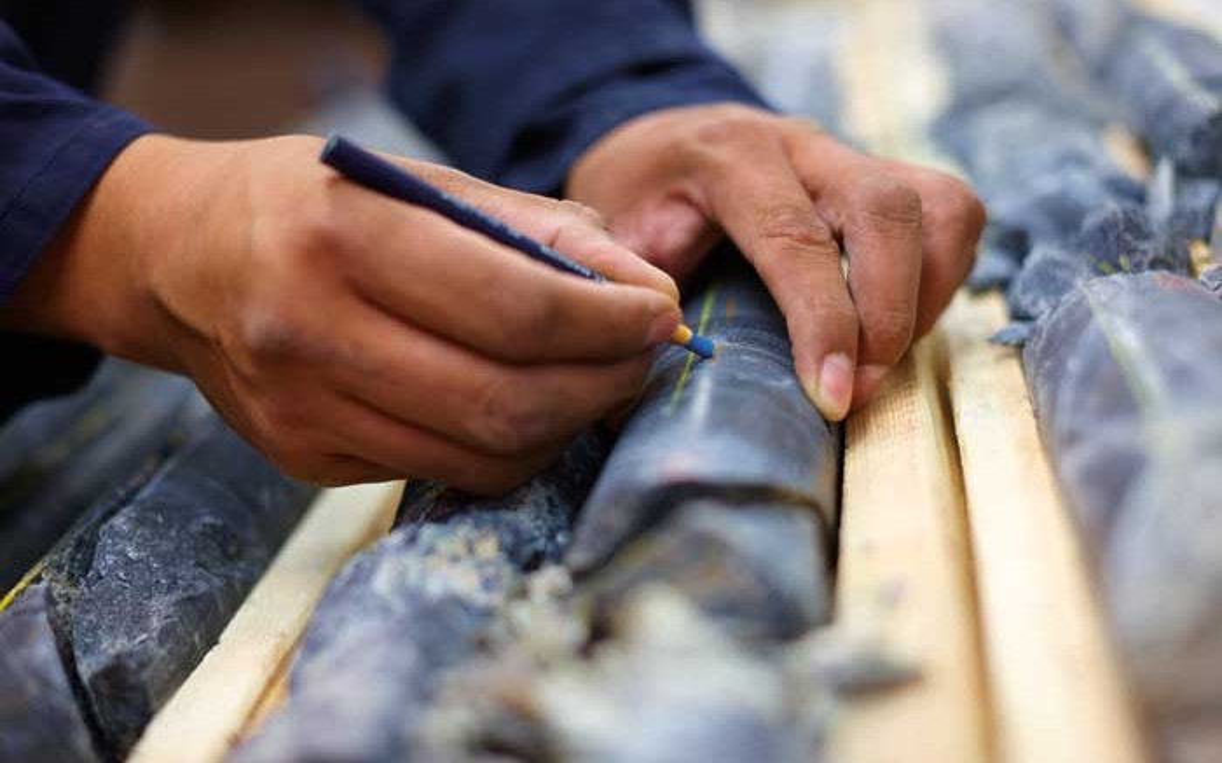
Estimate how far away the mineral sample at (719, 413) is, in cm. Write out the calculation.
Edges: (742, 261), (581, 574)
Actual size ≈ 7.7 cm
Apparent size = √((742 - 581)² + (574 - 261)²) = 352 px
Focal length ≈ 2090 px
Depth = focal length · actual size / apparent size = 2090 · 7.7 / 352 = 45.7 cm
